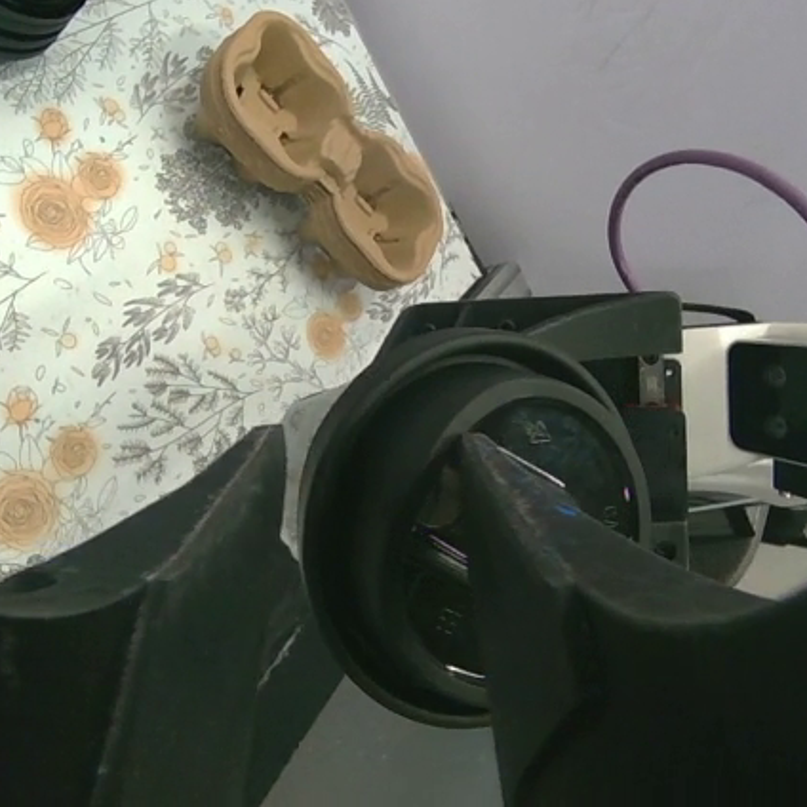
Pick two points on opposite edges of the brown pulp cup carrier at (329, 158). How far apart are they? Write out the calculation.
Actual size ≈ 21.9 cm
Endpoints: (220, 48), (431, 260)
Size in the image = √((431 − 220)² + (260 − 48)²) = 299 px
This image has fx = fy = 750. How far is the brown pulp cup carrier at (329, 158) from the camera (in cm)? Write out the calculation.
Depth = focal length × actual size ÷ size in the image = 750 × 21.9 ÷ 299 = 54.9 cm
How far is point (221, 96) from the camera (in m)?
0.471
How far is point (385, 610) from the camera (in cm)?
14.6
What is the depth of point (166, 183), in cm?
50.2
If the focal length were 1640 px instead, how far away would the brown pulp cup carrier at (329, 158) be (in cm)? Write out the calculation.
Depth = focal length × actual size ÷ size in the image = 1640 × 21.9 ÷ 299 = 120.1 cm
